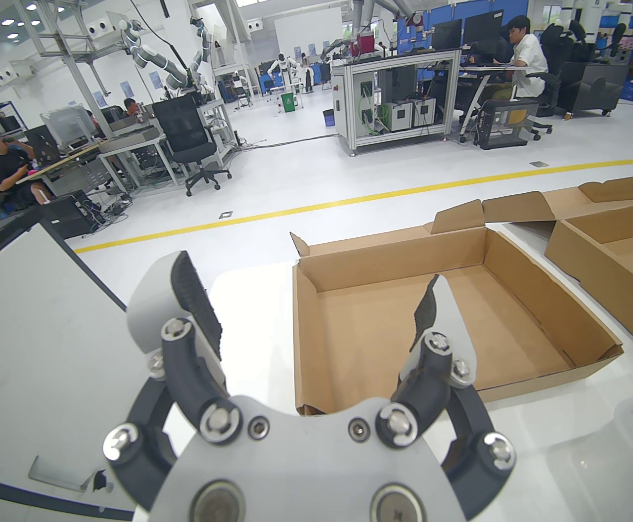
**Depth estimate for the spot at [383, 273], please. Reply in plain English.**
It's about 0.40 m away.

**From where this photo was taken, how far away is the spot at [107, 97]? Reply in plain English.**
Close to 3.46 m.

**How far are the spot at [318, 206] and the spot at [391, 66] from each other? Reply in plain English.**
Somewhere around 1.76 m.

